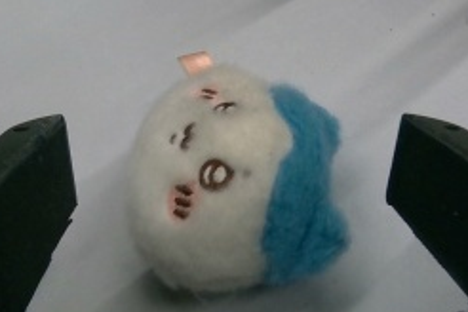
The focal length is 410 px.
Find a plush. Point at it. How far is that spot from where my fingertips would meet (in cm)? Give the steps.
Where the fingertips would meet: pixel (229, 147), depth: about 10.8 cm
Plush: pixel (233, 191), depth: about 9.4 cm
Forward = object depth - fingertip depth = 9.4 - 10.8 = -1.4 cm
Right of the fingertips: about 0.0 cm
Down from the fingertips: about 1.0 cm
Straight-line distance = sqrt(forward^2 + right^2 + down^2) = sqrt((-1.4)^2 + 0.0^2 + 1.0^2) = 1.7 cm
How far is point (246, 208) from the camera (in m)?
0.09
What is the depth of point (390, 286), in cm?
11.2
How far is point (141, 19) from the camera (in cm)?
18.1
